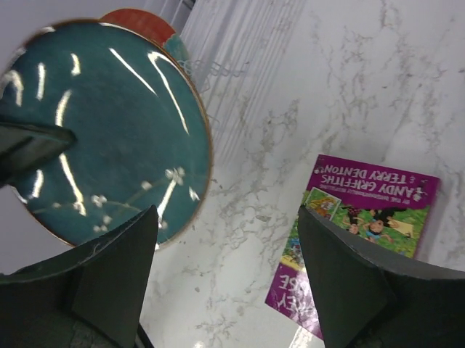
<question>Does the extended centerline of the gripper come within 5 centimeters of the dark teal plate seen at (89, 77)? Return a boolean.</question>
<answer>false</answer>
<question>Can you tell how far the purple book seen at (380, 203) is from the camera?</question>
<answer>approximately 29.7 centimeters</answer>
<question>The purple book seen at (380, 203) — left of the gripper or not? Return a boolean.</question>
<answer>false</answer>
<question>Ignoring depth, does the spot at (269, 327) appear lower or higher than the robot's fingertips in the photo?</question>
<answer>lower</answer>
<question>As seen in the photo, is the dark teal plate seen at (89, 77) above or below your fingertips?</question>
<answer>above</answer>
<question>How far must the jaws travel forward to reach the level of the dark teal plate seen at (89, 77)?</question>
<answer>approximately 14.0 centimeters</answer>
